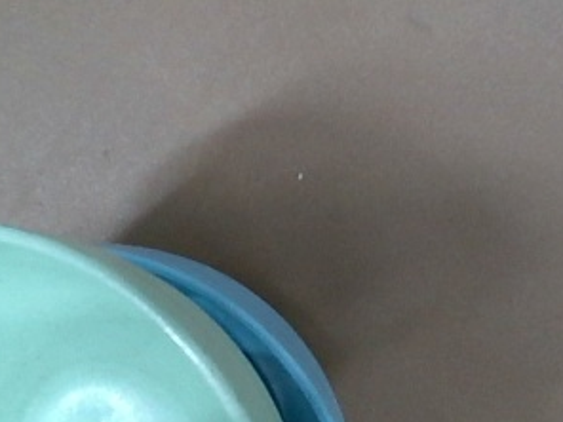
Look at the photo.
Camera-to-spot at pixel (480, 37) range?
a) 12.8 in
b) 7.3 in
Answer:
b) 7.3 in
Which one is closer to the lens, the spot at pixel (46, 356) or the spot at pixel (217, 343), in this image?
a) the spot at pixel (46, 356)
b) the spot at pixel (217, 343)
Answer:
b) the spot at pixel (217, 343)
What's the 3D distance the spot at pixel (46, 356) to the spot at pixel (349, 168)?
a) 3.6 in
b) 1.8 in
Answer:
a) 3.6 in
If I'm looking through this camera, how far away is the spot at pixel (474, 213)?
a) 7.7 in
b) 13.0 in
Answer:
a) 7.7 in
